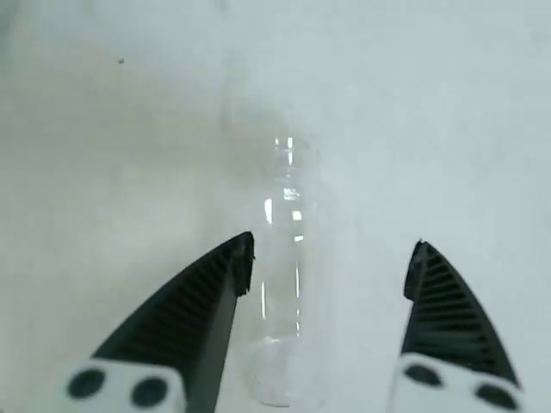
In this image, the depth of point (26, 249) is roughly 0.161 meters.
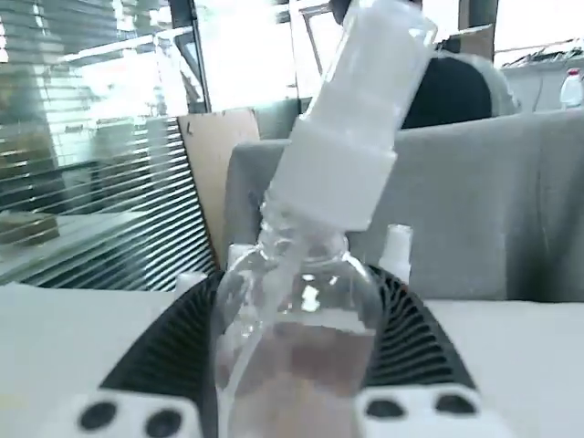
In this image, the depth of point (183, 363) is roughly 0.093 meters.
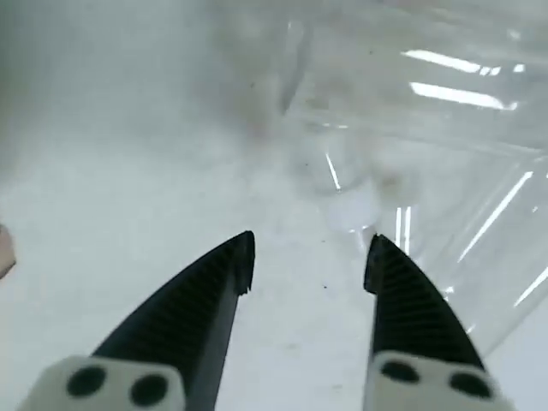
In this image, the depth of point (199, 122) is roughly 0.145 meters.
